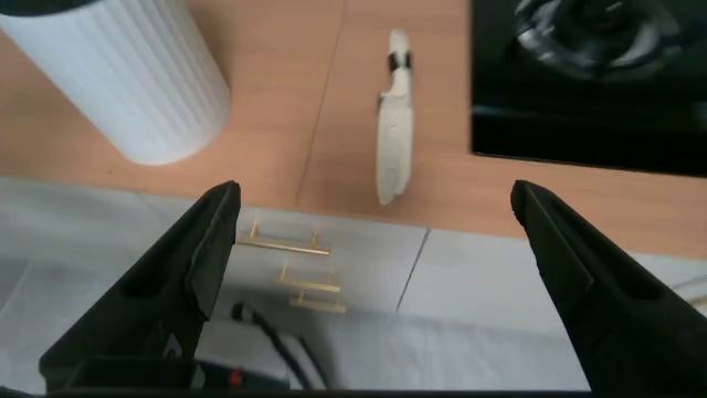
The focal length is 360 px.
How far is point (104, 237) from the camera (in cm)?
73.7
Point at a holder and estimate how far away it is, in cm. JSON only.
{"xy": [122, 76], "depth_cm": 32.5}
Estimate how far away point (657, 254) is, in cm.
36.3
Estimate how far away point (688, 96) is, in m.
0.446
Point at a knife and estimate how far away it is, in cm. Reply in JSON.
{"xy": [394, 122], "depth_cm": 43.1}
